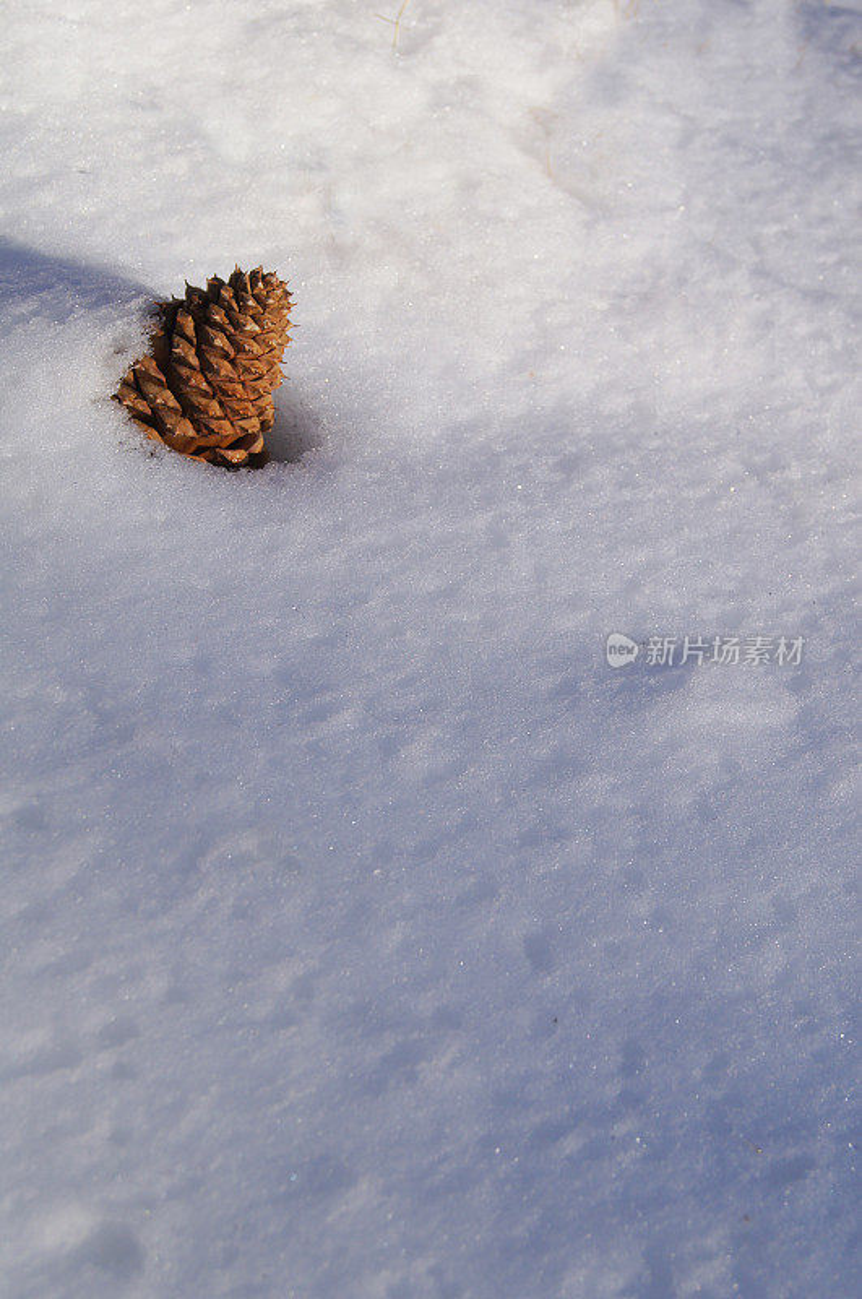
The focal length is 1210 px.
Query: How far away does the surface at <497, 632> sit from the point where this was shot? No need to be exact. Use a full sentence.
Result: In this image, the depth of the surface at <497, 632> is roughly 18in.
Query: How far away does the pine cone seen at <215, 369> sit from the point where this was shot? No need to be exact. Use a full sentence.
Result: In this image, the depth of the pine cone seen at <215, 369> is roughly 19in.
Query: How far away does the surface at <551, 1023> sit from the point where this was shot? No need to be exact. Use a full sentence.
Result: In this image, the depth of the surface at <551, 1023> is roughly 15in.
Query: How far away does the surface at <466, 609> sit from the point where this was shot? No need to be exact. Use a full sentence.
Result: In this image, the depth of the surface at <466, 609> is roughly 18in.
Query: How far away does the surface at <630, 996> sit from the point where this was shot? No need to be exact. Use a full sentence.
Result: In this image, the depth of the surface at <630, 996> is roughly 16in.
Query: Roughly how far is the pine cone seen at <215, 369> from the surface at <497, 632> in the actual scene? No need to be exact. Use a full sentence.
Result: Between the pine cone seen at <215, 369> and the surface at <497, 632>, the distance is 6in.
